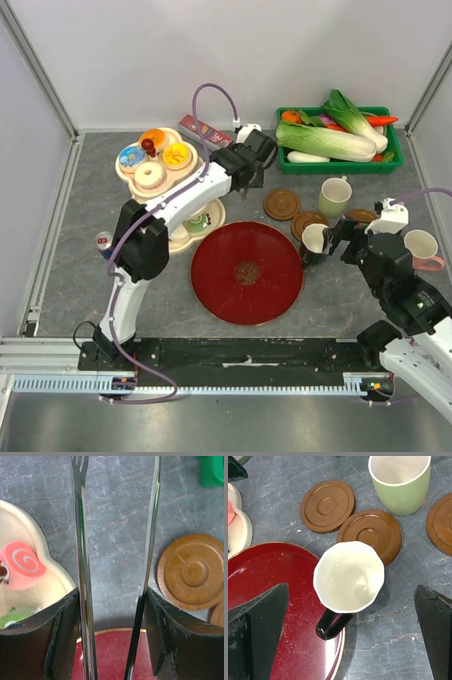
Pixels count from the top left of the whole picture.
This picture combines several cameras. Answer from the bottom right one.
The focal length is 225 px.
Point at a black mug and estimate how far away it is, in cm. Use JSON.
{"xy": [348, 576], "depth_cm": 30.6}
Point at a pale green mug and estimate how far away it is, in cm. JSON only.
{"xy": [400, 471], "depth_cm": 35.7}
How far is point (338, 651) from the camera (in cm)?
32.7
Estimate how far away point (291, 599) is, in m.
0.387
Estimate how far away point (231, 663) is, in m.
0.081
